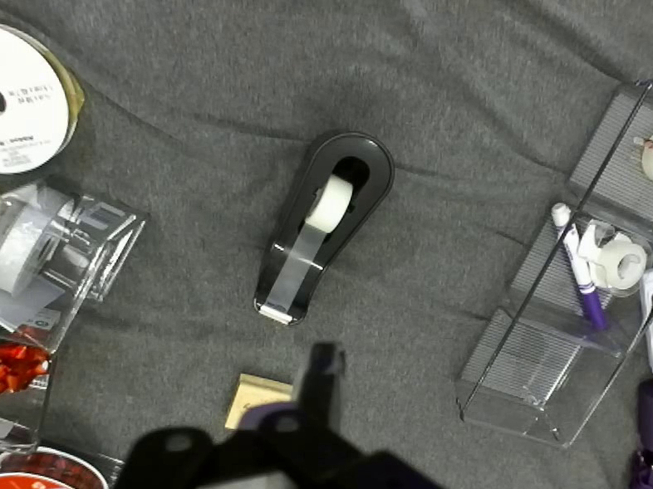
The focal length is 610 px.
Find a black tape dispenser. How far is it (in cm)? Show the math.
Position in the image: (344, 179)
Edge pixels: (282, 322), (364, 134)
Size in pixels = √((364 − 282)² + (322 − 134)²) = 205 px
Real size ≈ 16.2 cm
Distance = focal length × real size ÷ size in pixels = 610 × 16.2 ÷ 205 = 48.2 cm
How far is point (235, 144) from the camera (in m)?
0.49
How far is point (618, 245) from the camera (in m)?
0.58
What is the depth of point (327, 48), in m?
0.47
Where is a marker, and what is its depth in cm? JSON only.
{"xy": [562, 212], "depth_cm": 56.9}
